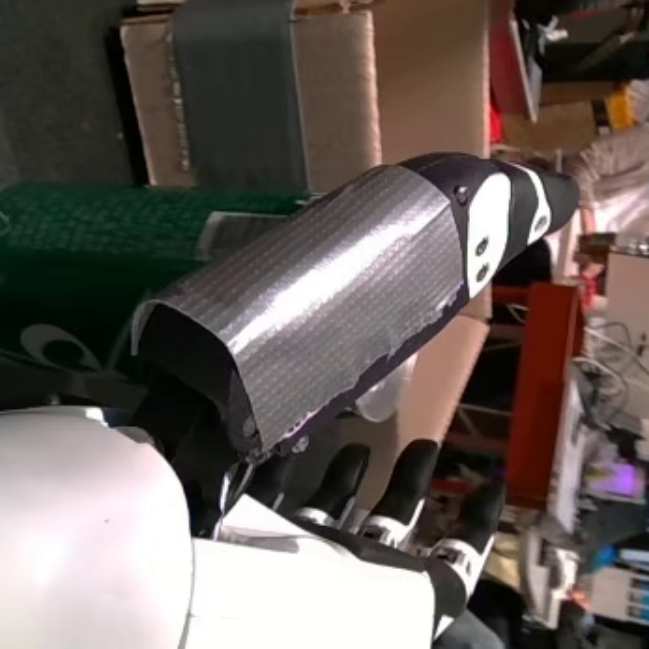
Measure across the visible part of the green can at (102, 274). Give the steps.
Physical size ≈ 4.7 cm
Edge pixels: (98, 373), (107, 188)
Size in pixels = √((107 − 98)² + (373 − 188)²) = 185 px
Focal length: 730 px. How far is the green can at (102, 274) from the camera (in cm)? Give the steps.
Depth = focal length × physical size ÷ size in pixels = 730 × 4.7 ÷ 185 = 18.5 cm
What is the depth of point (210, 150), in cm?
26.7
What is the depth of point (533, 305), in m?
1.38
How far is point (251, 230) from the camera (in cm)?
16.3
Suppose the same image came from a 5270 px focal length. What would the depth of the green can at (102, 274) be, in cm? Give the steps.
Depth = focal length × physical size ÷ size in pixels = 5270 × 4.7 ÷ 185 = 133.9 cm
